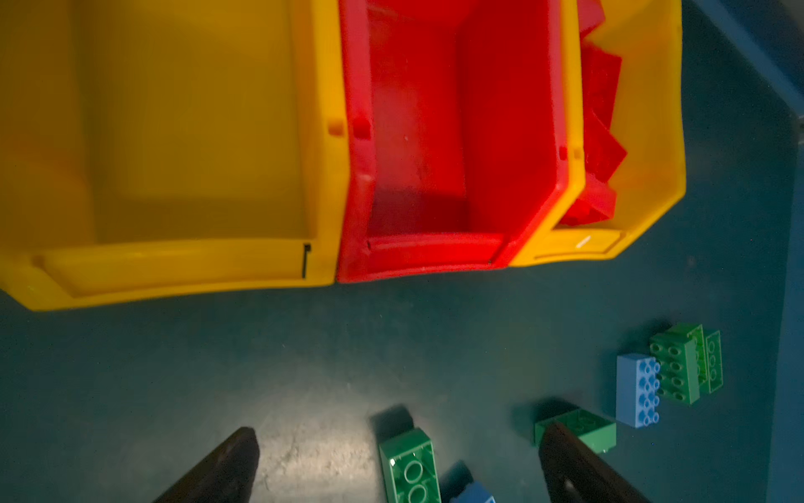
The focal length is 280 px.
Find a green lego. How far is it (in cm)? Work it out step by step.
Position in the image: (406, 453)
Endpoints: (383, 472), (434, 464)
Apparent size = √((434 − 383)² + (472 − 464)²) = 52 px
Physical size ≈ 3.5 cm
Depth = focal length × physical size ÷ apparent size = 280 × 3.5 ÷ 52 = 18.8 cm
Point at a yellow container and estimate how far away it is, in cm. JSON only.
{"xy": [174, 149], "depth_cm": 14.9}
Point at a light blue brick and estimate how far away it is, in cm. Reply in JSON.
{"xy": [637, 367], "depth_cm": 27.8}
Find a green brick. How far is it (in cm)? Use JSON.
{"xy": [671, 346], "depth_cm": 29.6}
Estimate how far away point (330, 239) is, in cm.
12.8
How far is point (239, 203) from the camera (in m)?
0.16
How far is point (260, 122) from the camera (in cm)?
16.4
